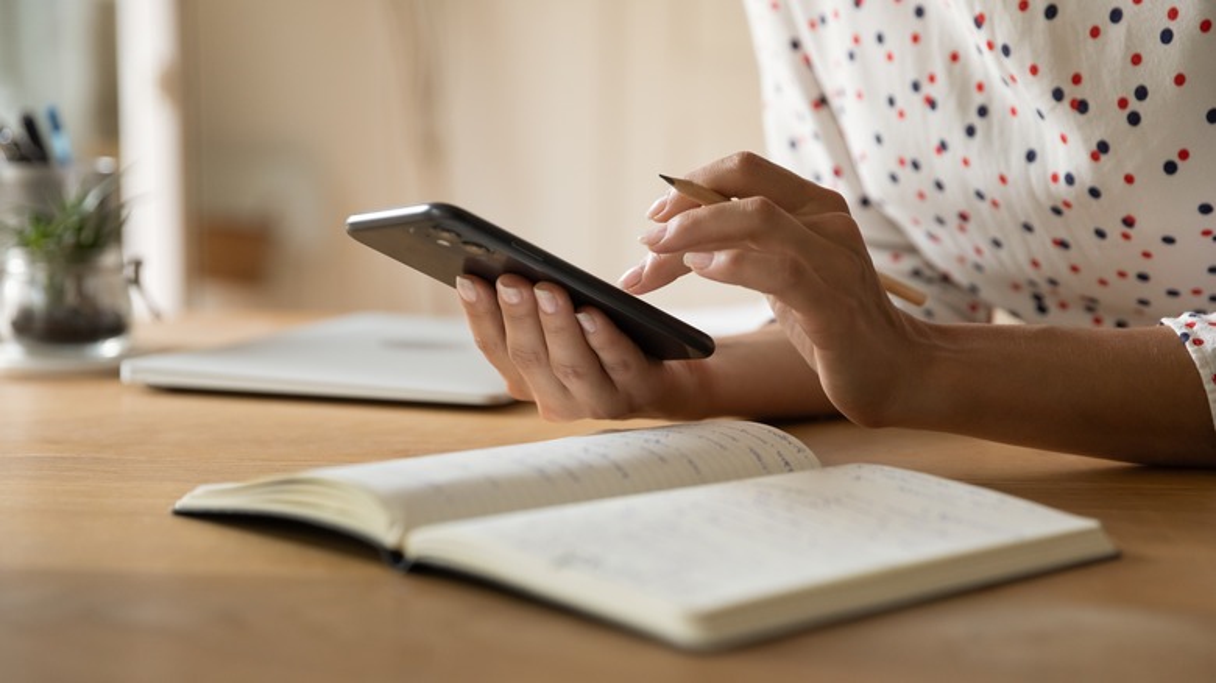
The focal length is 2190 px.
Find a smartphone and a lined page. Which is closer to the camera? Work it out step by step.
Smartphone: at (509, 253), depth ~ 82.3 cm
Lined page: at (744, 535), depth ~ 67.2 cm
Depths: 67.2 < 82.3
Answer: lined page
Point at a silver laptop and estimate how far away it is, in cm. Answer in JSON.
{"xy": [339, 364], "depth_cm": 107.0}
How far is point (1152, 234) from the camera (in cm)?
99.2
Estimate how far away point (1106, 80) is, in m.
0.94
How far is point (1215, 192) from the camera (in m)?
0.95
